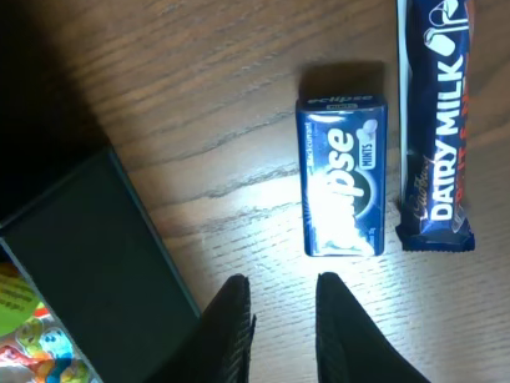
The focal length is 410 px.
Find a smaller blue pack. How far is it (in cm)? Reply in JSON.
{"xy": [341, 121], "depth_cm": 17.1}
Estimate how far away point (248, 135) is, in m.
0.20
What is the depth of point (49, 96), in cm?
20.3
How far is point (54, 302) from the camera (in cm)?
15.3
